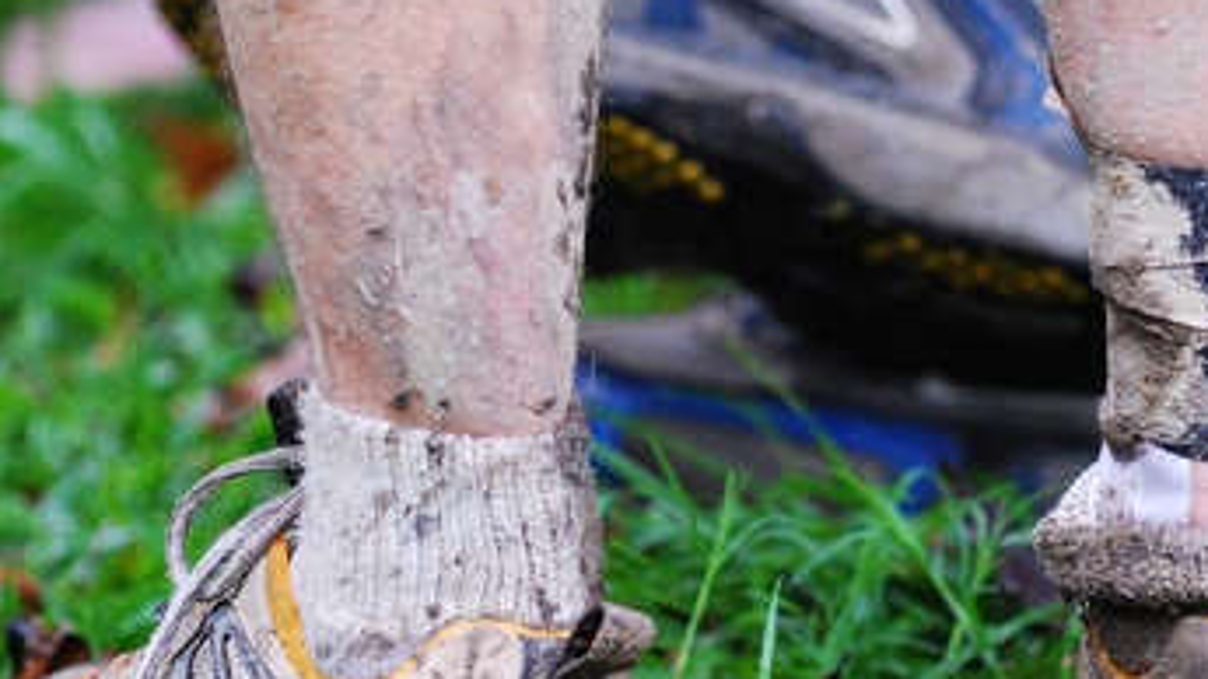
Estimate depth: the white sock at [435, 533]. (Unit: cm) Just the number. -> 109.9
